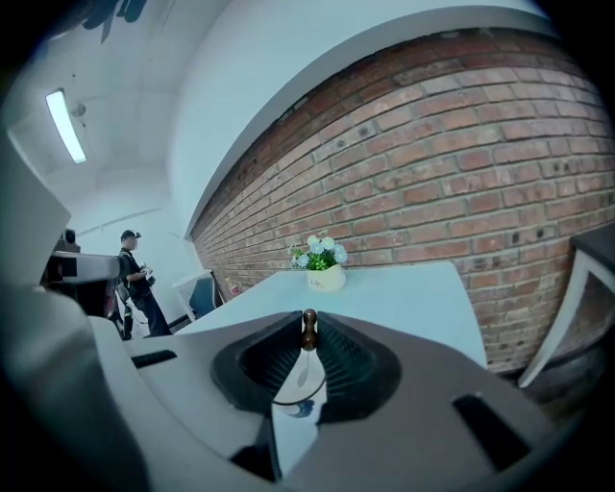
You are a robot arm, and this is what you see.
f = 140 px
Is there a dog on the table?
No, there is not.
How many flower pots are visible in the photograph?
One flower pot.
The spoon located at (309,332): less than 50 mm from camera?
No
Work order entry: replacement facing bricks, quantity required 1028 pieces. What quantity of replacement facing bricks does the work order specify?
The work order specifies 1028 pieces.
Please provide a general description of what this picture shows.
A fisheye view from a gripper shows its dark jaws in front of a pale table with a small potted arrangement of flowers, beside a brick wall, with a person wearing a cap in the background.
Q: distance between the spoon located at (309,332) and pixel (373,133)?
509 mm
